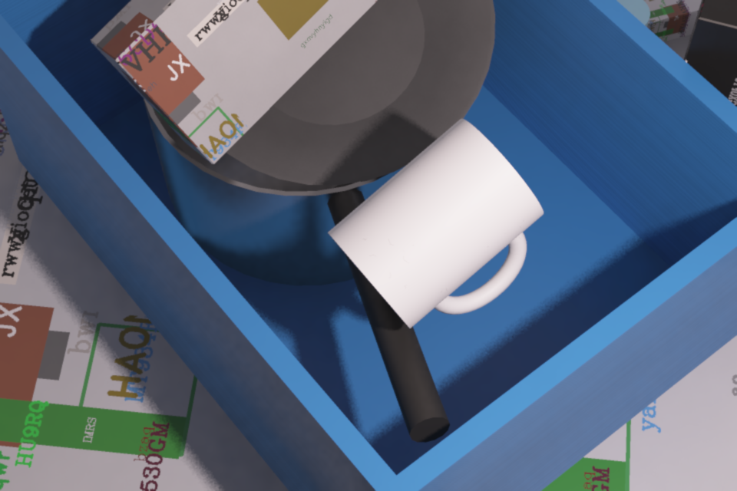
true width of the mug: 0.092m
